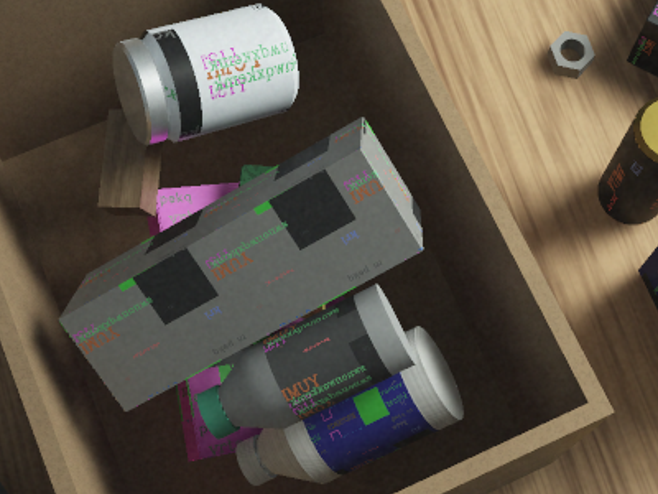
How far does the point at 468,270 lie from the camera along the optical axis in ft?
2.737

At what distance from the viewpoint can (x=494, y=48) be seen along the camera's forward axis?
985 millimetres

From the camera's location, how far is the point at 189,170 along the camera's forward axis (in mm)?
953

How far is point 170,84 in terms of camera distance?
0.733 meters

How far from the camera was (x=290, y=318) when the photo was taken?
0.699m

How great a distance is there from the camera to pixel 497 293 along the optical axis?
0.778 m

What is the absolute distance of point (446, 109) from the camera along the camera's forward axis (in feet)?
2.395

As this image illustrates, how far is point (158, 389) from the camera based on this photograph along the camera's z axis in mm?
719

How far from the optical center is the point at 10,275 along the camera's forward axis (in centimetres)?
75.3

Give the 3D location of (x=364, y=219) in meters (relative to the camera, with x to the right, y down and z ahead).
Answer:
(0.020, -0.015, 0.675)
